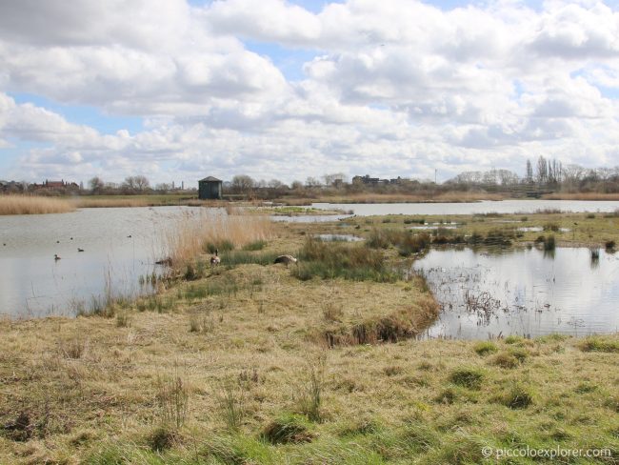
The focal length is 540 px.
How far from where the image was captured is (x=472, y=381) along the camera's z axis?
598cm

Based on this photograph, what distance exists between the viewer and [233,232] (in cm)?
2173

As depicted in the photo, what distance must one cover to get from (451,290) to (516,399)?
9.36 meters

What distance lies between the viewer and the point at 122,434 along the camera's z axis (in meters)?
4.65

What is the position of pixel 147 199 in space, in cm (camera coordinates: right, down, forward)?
(-2019, -409, 6744)

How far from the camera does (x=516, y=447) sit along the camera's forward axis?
4039 millimetres

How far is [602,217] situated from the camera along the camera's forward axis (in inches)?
1410

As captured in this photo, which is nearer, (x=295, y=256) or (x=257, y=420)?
(x=257, y=420)

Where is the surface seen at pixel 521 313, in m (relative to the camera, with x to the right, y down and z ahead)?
(4.54, 1.74, 11.61)

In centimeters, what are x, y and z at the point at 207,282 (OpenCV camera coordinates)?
(-272, 133, 1441)

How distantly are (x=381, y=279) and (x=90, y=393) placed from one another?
9.76 metres

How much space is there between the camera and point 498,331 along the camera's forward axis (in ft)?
33.8

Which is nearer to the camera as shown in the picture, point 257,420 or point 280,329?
point 257,420

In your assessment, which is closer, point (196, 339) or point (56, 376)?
point (56, 376)

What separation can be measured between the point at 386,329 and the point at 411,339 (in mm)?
600

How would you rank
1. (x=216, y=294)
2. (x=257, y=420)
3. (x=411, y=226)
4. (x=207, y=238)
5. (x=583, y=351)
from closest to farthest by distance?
(x=257, y=420)
(x=583, y=351)
(x=216, y=294)
(x=207, y=238)
(x=411, y=226)

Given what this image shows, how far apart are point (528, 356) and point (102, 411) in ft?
17.2

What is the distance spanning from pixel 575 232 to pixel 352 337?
22.2 m

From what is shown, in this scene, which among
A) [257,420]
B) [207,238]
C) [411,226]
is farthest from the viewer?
[411,226]

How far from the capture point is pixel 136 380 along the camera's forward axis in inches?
240

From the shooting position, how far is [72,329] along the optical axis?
9.34 metres

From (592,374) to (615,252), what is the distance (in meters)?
17.1

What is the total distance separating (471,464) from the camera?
12.2 feet
